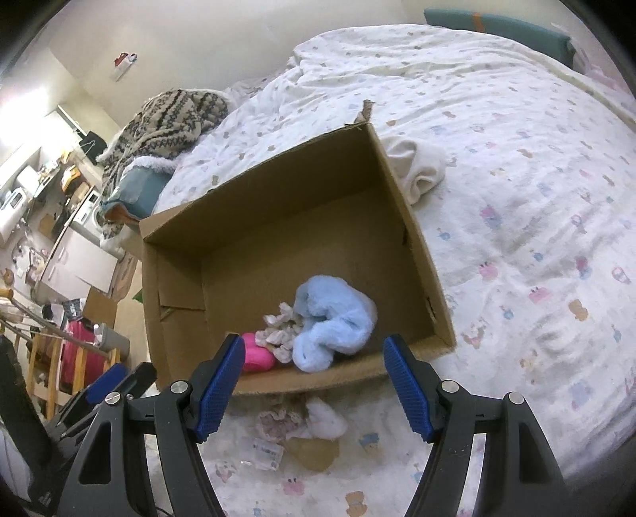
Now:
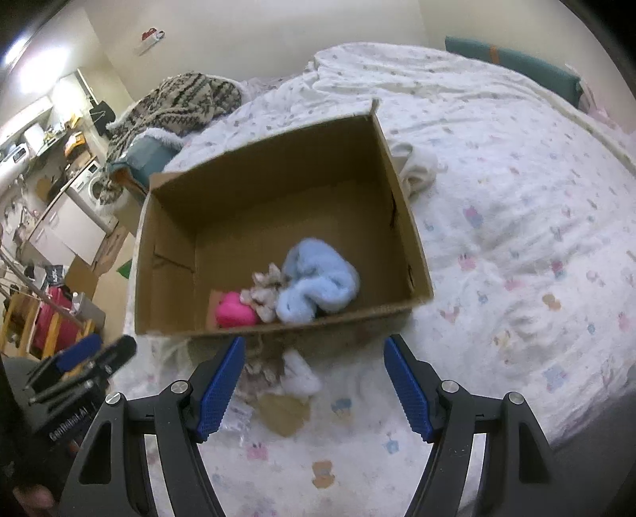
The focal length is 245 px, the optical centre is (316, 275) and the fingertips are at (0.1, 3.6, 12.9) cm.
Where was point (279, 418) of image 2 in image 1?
[310, 457]
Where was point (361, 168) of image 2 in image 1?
[364, 177]
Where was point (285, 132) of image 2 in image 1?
[274, 157]
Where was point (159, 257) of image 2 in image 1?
[166, 308]
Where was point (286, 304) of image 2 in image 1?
[302, 354]
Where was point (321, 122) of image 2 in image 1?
[311, 138]
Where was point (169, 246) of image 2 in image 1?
[173, 293]
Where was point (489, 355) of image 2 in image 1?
[515, 379]
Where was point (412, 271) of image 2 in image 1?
[431, 303]
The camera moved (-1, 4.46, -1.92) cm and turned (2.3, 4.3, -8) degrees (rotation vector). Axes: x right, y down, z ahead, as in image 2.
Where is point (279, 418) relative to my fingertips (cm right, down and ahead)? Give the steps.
In image 1: (310, 457)
Lens distortion: too large to triangulate
Estimated depth ≈ 18.9 cm
Right of the camera ≈ -3.2 cm
Down from the camera ≈ 12.6 cm
Offset = (right, down, depth) − fingertips = (-3.2, 12.6, 18.9) − (0.1, 3.6, 12.9) = (-3.3, 9.0, 6.0) cm
Between the fingers? no
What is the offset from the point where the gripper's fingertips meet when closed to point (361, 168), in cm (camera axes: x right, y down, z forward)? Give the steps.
In image 1: (364, 177)
Lens distortion: too large to triangulate
Estimated depth ≈ 27.2 cm
Right of the camera ≈ 5.5 cm
Down from the camera ≈ -13.0 cm
Offset = (right, down, depth) − fingertips = (5.5, -13.0, 27.2) − (0.1, 3.6, 12.9) = (5.4, -16.6, 14.3) cm
Between the fingers? no
